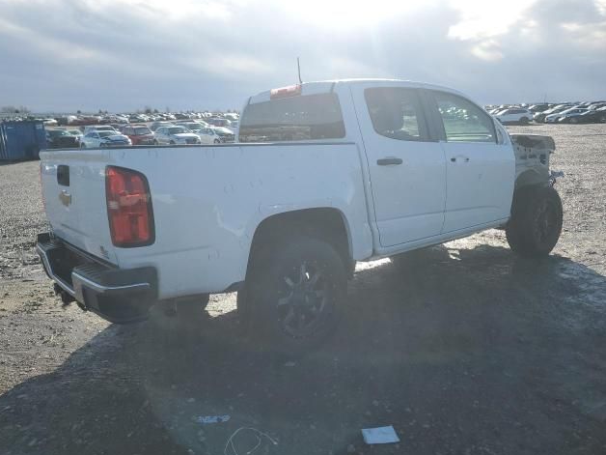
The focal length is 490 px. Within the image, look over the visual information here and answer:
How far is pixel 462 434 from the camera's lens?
2.80 meters

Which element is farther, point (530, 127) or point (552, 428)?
point (530, 127)

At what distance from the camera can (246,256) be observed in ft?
10.8

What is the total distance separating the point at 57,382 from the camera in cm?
350

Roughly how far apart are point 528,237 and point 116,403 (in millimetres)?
4954

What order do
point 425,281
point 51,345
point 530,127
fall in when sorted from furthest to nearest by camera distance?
point 530,127 → point 425,281 → point 51,345

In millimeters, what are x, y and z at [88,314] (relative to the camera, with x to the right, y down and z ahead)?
(-2101, 850, 4784)

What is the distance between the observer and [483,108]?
5.37 metres

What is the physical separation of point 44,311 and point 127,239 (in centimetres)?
265

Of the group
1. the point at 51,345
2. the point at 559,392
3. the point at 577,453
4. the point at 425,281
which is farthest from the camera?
the point at 425,281

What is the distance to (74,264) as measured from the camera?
142 inches

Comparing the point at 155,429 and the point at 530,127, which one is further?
the point at 530,127

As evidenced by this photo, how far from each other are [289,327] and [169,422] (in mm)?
1092

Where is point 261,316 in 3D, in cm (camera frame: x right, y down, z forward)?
(-30, 63, 347)

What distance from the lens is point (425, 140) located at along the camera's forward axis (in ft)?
15.0

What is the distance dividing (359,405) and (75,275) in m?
1.95

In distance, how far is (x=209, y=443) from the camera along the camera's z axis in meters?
2.76

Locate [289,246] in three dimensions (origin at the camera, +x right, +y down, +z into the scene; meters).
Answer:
(-0.10, 0.14, 3.57)

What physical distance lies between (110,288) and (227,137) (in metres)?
29.7

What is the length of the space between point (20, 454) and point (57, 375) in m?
0.94

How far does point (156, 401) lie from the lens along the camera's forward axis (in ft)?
10.5

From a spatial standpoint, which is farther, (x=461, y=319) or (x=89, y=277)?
(x=461, y=319)

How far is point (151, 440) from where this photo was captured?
2.78 meters
